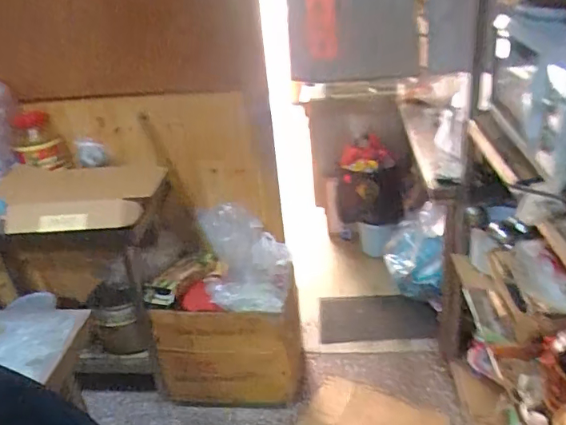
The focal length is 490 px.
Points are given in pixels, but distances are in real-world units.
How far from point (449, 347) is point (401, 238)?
1.465ft

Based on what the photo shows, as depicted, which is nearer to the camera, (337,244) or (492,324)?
(492,324)

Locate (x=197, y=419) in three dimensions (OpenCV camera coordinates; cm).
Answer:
(-29.1, 70.3, 167.7)

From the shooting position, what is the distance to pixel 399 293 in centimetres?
204.8

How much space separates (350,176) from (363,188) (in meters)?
0.087

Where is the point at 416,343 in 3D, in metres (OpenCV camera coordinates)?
(0.534, 0.524, 1.985)

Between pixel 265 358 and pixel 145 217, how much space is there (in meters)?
0.598

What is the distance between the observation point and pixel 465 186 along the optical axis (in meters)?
1.526

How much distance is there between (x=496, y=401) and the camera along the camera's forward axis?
1.603 metres

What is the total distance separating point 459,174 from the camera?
1.548 metres

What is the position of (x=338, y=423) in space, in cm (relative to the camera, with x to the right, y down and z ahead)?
(18.5, 70.3, 164.6)

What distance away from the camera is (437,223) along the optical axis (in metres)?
1.750

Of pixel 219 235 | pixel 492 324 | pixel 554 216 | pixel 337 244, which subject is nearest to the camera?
pixel 554 216

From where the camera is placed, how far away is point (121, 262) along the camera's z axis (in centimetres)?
158.7

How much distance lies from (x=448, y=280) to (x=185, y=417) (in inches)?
41.42

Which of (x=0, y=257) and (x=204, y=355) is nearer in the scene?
(x=204, y=355)

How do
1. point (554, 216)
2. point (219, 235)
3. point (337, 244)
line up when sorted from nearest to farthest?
point (554, 216)
point (219, 235)
point (337, 244)

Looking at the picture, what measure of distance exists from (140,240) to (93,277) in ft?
0.916

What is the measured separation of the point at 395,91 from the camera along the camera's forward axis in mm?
2447

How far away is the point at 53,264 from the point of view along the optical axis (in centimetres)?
182.1

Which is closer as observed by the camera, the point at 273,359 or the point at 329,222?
the point at 273,359

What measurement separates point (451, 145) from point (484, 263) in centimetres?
53.7

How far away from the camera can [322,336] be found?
2.214 m
